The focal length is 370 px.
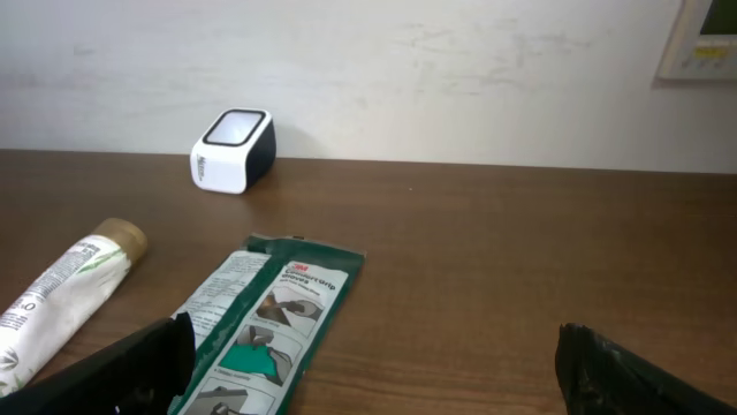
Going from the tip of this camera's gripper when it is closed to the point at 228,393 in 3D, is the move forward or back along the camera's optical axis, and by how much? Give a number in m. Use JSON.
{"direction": "forward", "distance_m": 0.153}

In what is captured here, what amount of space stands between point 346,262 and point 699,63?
0.547 m

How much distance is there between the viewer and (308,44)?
0.558 m

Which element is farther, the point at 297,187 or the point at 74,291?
the point at 297,187

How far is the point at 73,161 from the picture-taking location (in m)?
0.651

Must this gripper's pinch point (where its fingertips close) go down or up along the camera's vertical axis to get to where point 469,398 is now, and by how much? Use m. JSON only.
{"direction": "down", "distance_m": 0.100}

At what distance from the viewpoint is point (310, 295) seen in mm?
335

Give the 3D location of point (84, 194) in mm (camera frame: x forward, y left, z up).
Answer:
(541, 410, 17)

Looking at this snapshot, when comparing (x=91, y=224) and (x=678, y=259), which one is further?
(x=91, y=224)

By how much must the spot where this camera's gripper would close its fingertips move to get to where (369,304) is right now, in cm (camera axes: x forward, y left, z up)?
(24.7, -0.4, -5.5)

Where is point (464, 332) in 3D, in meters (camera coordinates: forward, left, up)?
(0.313, -0.084, -0.106)

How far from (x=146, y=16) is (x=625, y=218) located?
0.737 m

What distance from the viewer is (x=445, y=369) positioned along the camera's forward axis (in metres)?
0.282

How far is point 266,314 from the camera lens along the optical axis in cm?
31.1

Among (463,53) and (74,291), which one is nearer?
(74,291)

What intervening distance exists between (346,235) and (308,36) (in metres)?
0.314

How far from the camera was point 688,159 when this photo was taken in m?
0.573

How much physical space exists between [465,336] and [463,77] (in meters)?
0.391

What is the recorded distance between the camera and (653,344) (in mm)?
300

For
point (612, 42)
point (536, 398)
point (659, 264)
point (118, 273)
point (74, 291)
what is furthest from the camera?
point (612, 42)

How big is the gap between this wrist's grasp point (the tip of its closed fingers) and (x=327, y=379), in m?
0.205

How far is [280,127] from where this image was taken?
0.628 m

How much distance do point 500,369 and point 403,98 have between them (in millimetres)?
419

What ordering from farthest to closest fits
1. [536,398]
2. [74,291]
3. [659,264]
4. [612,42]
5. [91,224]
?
[612,42] > [91,224] > [659,264] > [74,291] > [536,398]

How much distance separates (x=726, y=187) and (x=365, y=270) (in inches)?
22.01

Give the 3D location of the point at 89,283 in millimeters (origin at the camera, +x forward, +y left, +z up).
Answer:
(321, 239, -67)

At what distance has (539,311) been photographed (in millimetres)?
332
